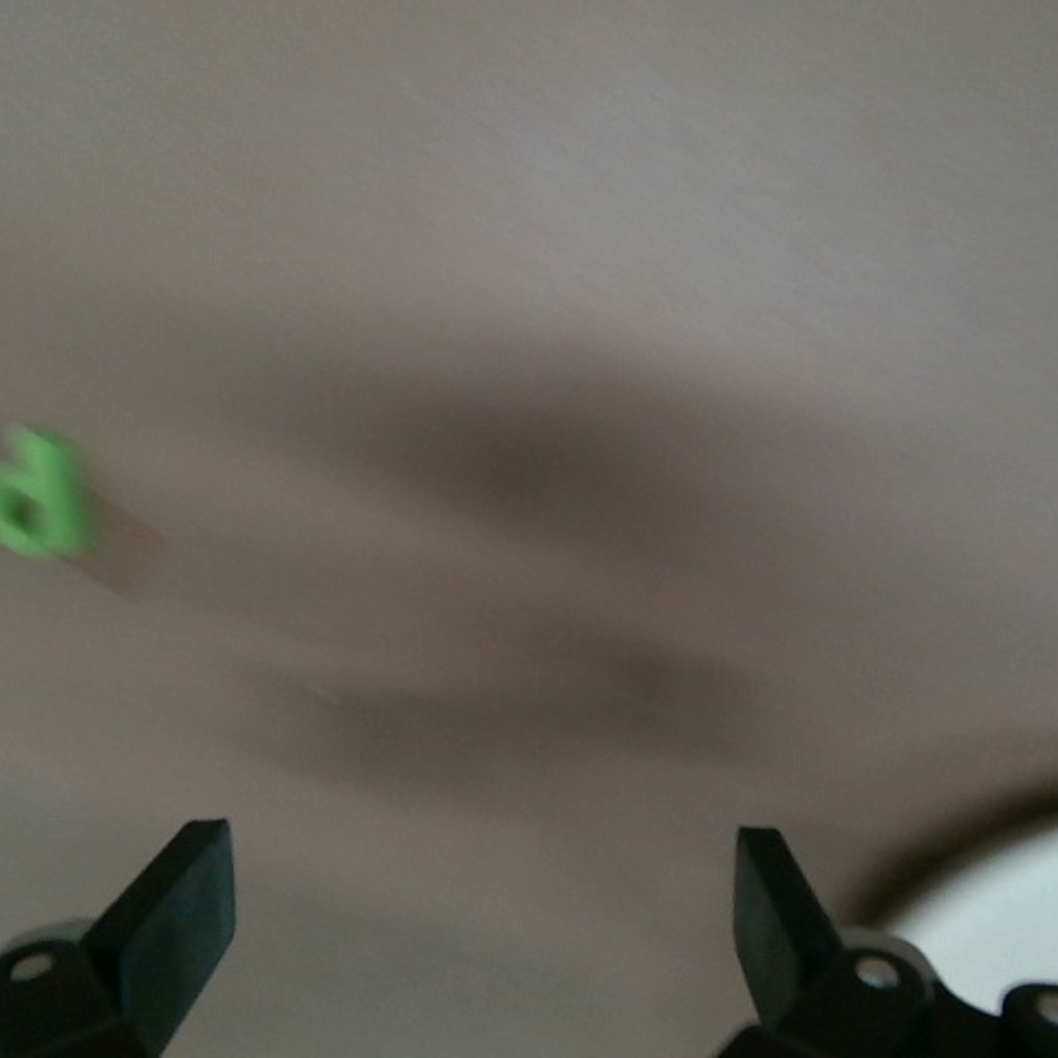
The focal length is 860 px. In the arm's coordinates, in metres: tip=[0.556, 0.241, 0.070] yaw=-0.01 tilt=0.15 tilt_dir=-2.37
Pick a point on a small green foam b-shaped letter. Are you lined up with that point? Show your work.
Small green foam b-shaped letter: pixel (29, 501)
Going straight down, the gripper lands at: (534, 688)
Error right in the picture ≈ -0.141 m
Error up in the picture ≈ 0.053 m
Picture right, in the arm's axes = (cos(yaw), sin(yaw)) = (cos(-0.01), sin(-0.01)) = (1.000, -0.010)
Picture up, in the arm's axes = (-sin(yaw), cos(yaw)) = (0.010, 1.000)
Move = error right × picture right + error up × picture up = -0.141 × (1.000, -0.010) + 0.053 × (0.010, 1.000) = (-0.140, 0.054) m
Target = tip + move = (0.556, 0.241) + (-0.140, 0.054) = (0.416, 0.295) m
Length of the move = √((-0.140)² + 0.054²) = 0.150 m
Lined up (within 0.02 m)? 0.150 ≥ 0.02, so no
